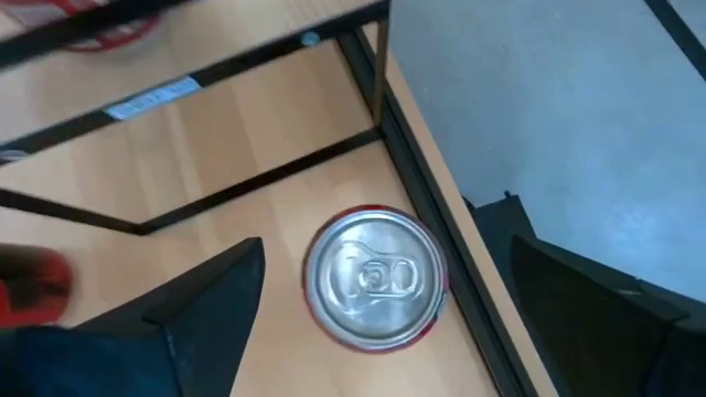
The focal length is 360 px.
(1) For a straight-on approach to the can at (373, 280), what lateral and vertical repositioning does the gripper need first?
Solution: Left 0.2 cm, then down 2.5 cm.
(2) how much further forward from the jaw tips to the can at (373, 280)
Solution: 2.6 cm.
